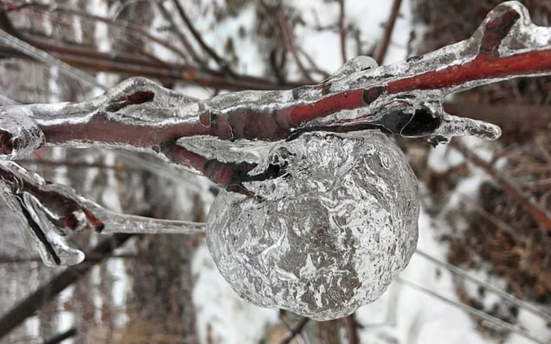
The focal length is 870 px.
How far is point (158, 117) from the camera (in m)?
0.30
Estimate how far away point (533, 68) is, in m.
0.27
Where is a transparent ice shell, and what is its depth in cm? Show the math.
Pixel: (319, 226)
Endpoints: (224, 276), (413, 175)
Apparent span = sqrt((413 - 224)^2 + (276 - 175)^2) = 214 px
Real span: about 7.5 cm
Distance from the camera = focal length * real span / apparent span = 870 * 7.5 / 214 = 30.5 cm
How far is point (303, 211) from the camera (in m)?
0.30
